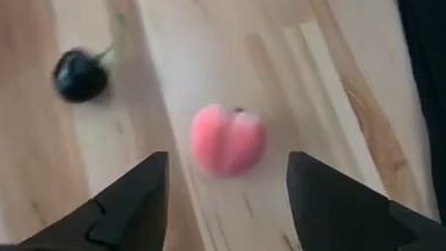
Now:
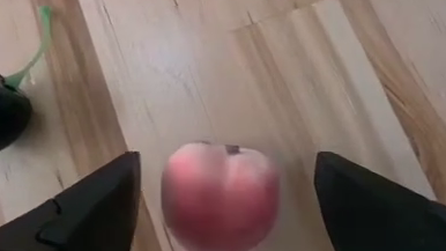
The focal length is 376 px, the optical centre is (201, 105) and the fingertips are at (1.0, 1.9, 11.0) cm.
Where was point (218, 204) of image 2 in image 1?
[226, 144]
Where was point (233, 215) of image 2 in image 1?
[235, 152]
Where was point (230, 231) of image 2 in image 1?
[232, 161]
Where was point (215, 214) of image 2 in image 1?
[223, 150]
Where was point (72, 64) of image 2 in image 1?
[133, 52]
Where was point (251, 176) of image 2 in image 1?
[248, 128]
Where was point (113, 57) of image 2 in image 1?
[161, 49]
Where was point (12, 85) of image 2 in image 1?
[97, 59]
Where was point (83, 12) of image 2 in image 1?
[142, 19]
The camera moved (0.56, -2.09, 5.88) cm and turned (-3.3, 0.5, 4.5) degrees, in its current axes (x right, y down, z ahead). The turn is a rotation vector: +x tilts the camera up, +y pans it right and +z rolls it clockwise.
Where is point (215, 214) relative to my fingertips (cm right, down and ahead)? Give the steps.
Match in image 1: (223, 150)
Lens distortion: small
Without the rotation = (223, 150) rotated by (3.3, -0.5, -4.5) degrees = (222, 126)
Shift in y = 126 - 214 = -88 px
Pixels from centre = 126 - 105 = 21 px
Depth = (focal length · move down - pixels from centre · move ahead) / shift = (376 · (-2.09) - 21 · 5.88) / (-88) = (-785.84 - 123.48) / (-88) = -909.32 / (-88) = 10.3 cm
Right of the camera = (x - centre x) · depth / focal length = (215 - 201) · 10.3 / 376 = 0.4 cm
Down from the camera = (y - centre y) · depth / focal length = (214 - 105) · 10.3 / 376 = 3.0 cm
Offset = (right, down, depth) - fingertips = (0.4, 3.0, 10.3) - (1.0, 1.9, 11.0) = (-0.6, 1.1, -0.7) cm
Would the fingertips close on that exact spot? yes
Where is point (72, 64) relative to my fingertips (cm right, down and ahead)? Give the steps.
Match in image 1: (133, 52)
Lens distortion: small
Without the rotation = (133, 52) rotated by (3.3, -0.5, -4.5) degrees = (124, 35)
Shift in x = 124 - 72 = 52 px
Pixels from centre = 124 - 201 = -77 px
Depth = (focal length · move right - pixels from centre · move ahead) / shift = (376 · 0.56 - (-77) · 5.88) / 52 = (210.56 - (-452.76)) / 52 = 663.32 / 52 = 12.8 cm
Right of the camera = (x - centre x) · depth / focal length = (72 - 201) · 12.8 / 376 = -4.4 cm
Down from the camera = (y - centre y) · depth / focal length = (64 - 105) · 12.8 / 376 = -1.4 cm
Offset = (right, down, depth) - fingertips = (-4.4, -1.4, 12.8) - (1.0, 1.9, 11.0) = (-5.4, -3.3, 1.8) cm
Would the fingertips close on that exact spot? no
